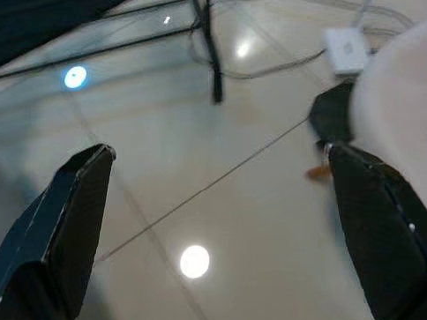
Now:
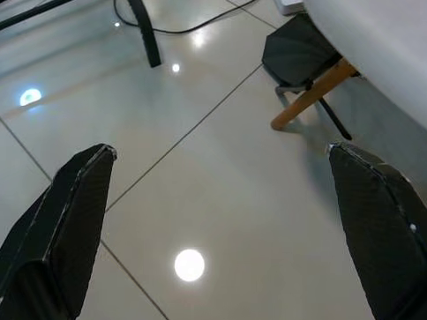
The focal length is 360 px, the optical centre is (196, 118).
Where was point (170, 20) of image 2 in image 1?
[236, 61]
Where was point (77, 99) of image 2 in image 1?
[148, 119]
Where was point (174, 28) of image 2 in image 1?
[238, 70]
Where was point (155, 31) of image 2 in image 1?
[222, 70]
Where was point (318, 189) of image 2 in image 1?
[335, 237]
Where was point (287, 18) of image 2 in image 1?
[336, 81]
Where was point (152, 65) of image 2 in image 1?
[214, 101]
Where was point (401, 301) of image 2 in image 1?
on the gripper
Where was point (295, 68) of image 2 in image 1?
[336, 129]
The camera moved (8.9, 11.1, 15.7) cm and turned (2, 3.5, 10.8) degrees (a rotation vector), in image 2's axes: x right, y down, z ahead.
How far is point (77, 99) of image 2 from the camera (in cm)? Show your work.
In image 1: (148, 119)
Lens distortion: small
Corrected for the turn = (148, 119) rotated by (-2, -3.5, -10.8) degrees = (128, 143)
Disparity in x = 128 - 77 = 51 px
Pixels from centre = 128 - 196 = -68 px
Depth = (focal length × move right - pixels from centre × move ahead) / disparity = (360 × 8.9 - (-68) × 15.7) / 51 = (3204 - (-1067.6)) / 51 = 4271.6 / 51 = 83.8 cm
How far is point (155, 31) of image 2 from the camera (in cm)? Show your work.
In image 1: (222, 70)
Lens distortion: small
Corrected for the turn = (222, 70) rotated by (-2, -3.5, -10.8) degrees = (192, 81)
Disparity in y = 81 - 31 = 50 px
Pixels from centre = 81 - 118 = -37 px
Depth = (focal length × move down - pixels from centre × move ahead) / disparity = (360 × 11.1 - (-37) × 15.7) / 50 = (3996 - (-580.9)) / 50 = 4576.9 / 50 = 91.5 cm
